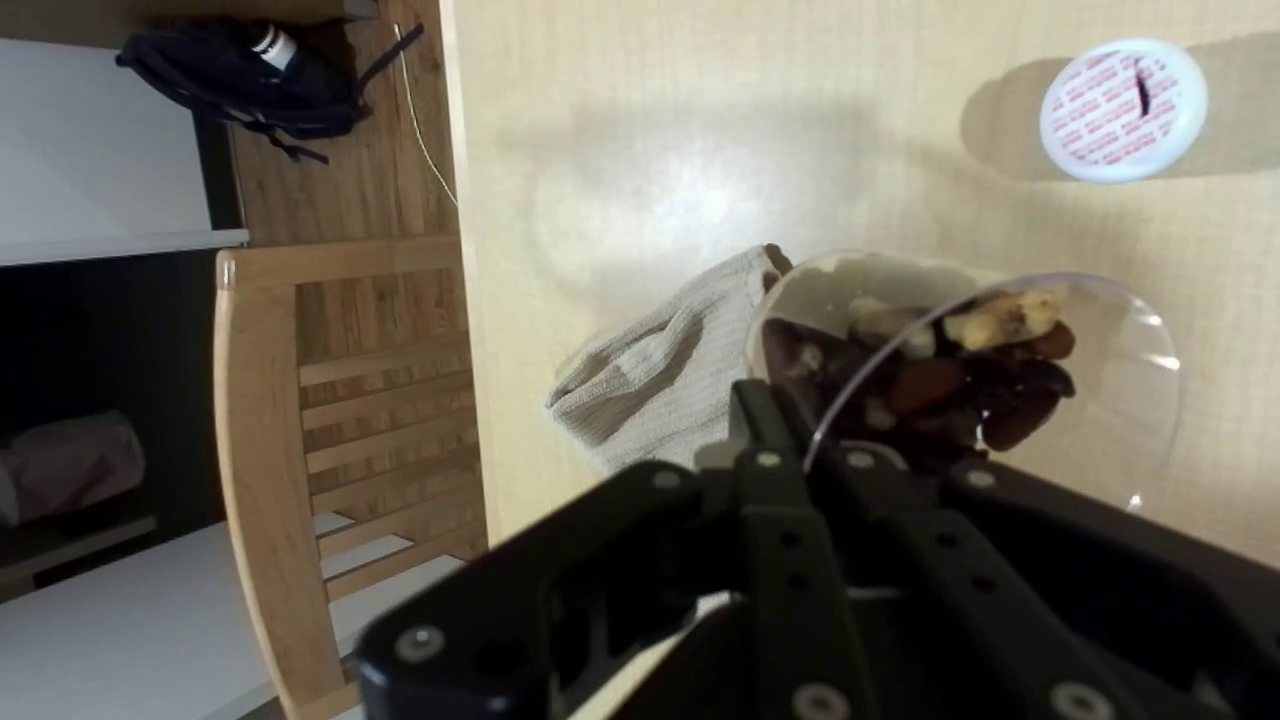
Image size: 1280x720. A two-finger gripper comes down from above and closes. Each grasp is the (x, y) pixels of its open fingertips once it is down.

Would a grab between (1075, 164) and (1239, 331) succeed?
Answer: No

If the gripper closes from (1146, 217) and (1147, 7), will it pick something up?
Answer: Yes

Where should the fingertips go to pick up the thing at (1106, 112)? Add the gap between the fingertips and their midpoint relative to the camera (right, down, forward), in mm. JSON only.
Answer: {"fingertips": [[1051, 196], [1202, 22]], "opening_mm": 71, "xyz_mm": [175, -91, 270]}

